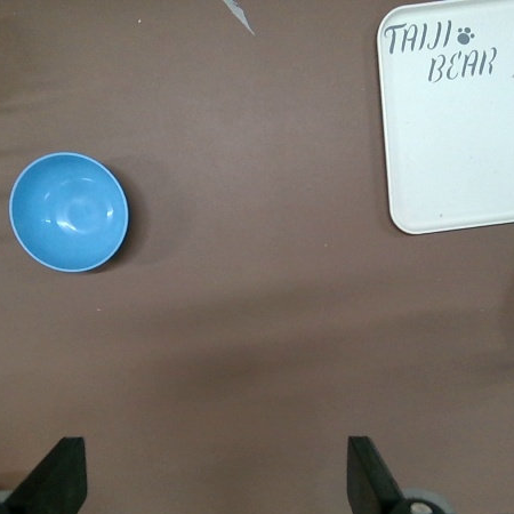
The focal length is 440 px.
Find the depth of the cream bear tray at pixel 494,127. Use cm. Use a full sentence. From the viewpoint of this photo, the cream bear tray at pixel 494,127 is 53.5 cm away.
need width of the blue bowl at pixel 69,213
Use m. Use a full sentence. The blue bowl at pixel 69,213 has a width of 0.133 m.
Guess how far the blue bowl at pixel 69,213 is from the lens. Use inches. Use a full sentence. From the lens, the blue bowl at pixel 69,213 is about 21.1 in away.
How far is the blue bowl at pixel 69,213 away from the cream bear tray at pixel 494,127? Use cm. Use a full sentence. From the blue bowl at pixel 69,213 to the cream bear tray at pixel 494,127 it is 52.8 cm.
